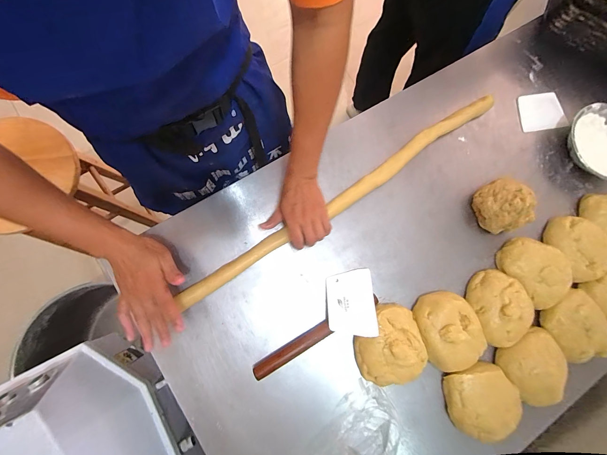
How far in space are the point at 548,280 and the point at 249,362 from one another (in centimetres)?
62.8

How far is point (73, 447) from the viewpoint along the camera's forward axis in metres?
0.450

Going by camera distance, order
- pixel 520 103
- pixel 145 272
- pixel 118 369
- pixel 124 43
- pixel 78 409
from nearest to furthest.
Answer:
pixel 124 43, pixel 145 272, pixel 78 409, pixel 118 369, pixel 520 103

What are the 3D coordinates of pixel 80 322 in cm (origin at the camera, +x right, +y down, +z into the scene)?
(-75.7, 32.1, 93.5)

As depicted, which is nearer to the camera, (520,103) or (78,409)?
(78,409)

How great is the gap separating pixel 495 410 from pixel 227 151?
2.312 feet

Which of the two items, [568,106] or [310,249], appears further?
[568,106]

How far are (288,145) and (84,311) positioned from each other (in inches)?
36.45

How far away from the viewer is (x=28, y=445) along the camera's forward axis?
43.8 centimetres

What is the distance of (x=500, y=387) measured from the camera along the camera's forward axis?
0.526 m

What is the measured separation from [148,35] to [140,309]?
396 millimetres

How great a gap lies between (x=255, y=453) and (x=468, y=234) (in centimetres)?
63.0

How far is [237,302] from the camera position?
55.3 cm

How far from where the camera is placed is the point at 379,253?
0.597 metres

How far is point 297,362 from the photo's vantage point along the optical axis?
54.4 centimetres

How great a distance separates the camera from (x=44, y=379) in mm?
512

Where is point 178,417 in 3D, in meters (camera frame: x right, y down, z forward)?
(-0.286, 0.436, 0.631)

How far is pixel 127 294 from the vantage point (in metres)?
0.450

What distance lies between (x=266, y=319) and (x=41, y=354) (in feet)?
2.444

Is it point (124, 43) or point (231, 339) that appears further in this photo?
point (231, 339)

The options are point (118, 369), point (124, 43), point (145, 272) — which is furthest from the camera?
point (118, 369)

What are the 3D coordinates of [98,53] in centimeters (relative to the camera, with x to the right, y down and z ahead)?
(-17.4, -14.8, 23.2)

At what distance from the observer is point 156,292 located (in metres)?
0.448
